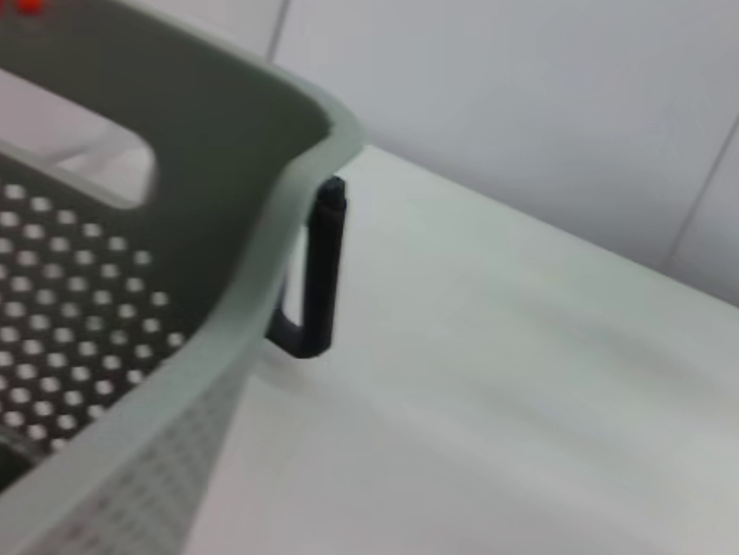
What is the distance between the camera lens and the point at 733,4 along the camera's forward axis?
0.807m

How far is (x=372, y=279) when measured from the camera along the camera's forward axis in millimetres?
678

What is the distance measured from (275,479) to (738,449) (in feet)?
1.042

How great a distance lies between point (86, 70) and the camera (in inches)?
13.05

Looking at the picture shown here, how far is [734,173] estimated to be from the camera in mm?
851

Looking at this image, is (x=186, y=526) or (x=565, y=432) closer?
(x=186, y=526)

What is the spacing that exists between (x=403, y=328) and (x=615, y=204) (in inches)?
13.22

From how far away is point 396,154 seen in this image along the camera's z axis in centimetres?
93.1

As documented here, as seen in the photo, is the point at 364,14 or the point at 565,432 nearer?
the point at 565,432

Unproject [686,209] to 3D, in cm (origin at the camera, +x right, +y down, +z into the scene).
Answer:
(26.9, -5.8, 87.2)

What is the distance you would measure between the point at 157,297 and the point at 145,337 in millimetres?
16

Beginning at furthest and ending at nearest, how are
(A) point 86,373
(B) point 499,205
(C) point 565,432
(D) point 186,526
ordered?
1. (B) point 499,205
2. (C) point 565,432
3. (A) point 86,373
4. (D) point 186,526

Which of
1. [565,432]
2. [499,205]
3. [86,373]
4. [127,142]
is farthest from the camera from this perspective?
[499,205]

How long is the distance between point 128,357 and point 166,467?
0.362 feet

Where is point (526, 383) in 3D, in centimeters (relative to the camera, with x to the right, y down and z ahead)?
(9.4, 6.3, 61.7)

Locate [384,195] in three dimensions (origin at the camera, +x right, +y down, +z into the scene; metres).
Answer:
(0.012, -0.065, 0.822)

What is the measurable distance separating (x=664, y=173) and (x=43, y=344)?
628 millimetres

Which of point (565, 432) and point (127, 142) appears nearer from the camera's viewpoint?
point (565, 432)

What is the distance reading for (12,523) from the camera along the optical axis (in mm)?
166

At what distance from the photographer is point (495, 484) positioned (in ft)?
1.680

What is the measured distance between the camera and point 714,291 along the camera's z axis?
89.0cm

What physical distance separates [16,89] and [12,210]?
0.292m

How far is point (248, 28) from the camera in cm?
86.7
